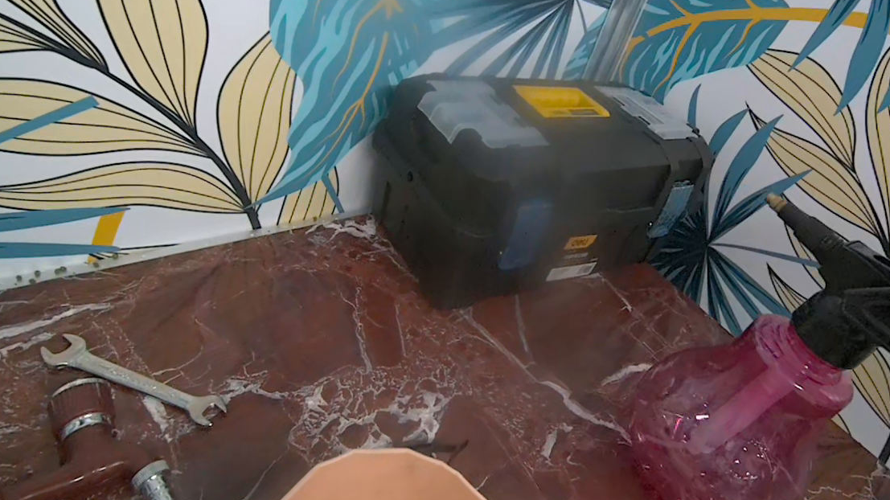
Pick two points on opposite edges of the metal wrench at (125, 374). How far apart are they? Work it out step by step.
Actual size ≈ 12.3 cm
Edge pixels: (63, 350), (209, 407)
Size in pixels = sqrt((209 - 63)^2 + (407 - 350)^2) = 157 px
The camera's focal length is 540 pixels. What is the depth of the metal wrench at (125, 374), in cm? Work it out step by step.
Depth = focal length * actual size / size in pixels = 540 * 12.3 / 157 = 42.3 cm
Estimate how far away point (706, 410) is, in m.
0.444
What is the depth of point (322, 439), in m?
0.441
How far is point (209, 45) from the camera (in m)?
0.490
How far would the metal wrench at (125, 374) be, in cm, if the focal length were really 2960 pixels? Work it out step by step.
Depth = focal length * actual size / size in pixels = 2960 * 12.3 / 157 = 231.9 cm
